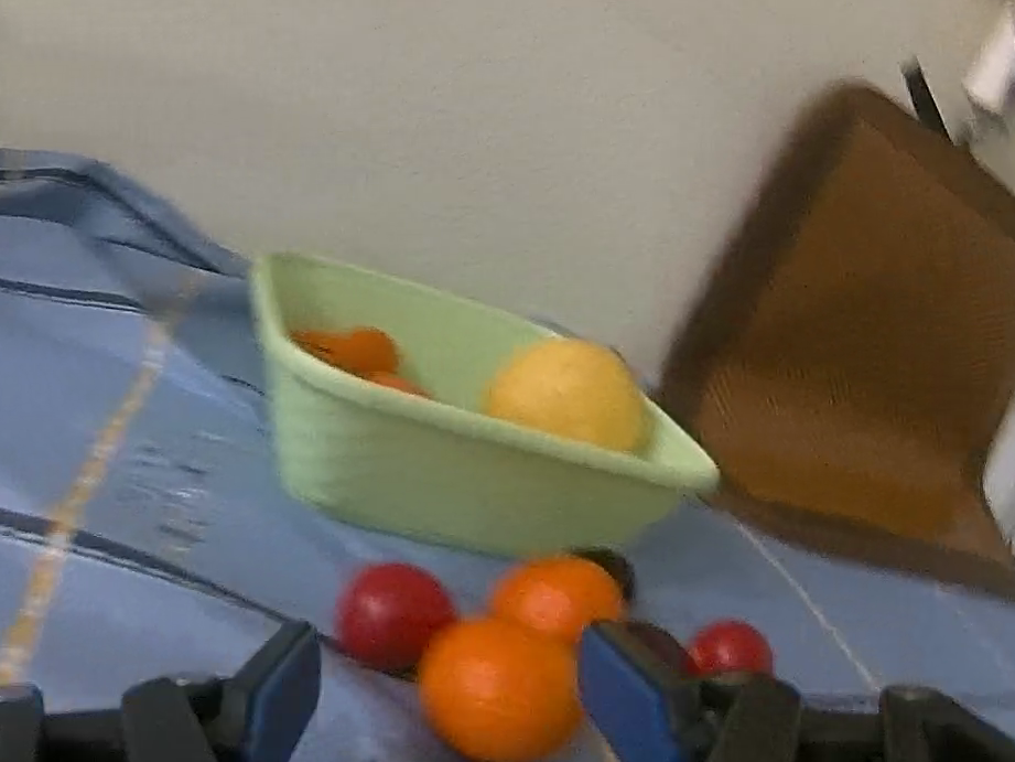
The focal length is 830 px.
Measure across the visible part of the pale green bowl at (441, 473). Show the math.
Real size ≈ 15.8 cm
Edges: (264, 370), (707, 493)
Size in pixels = √((707 - 264)² + (493 - 370)²) = 460 px
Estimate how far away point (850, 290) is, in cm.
49.6
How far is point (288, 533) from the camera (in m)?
0.248
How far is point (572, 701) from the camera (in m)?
0.184
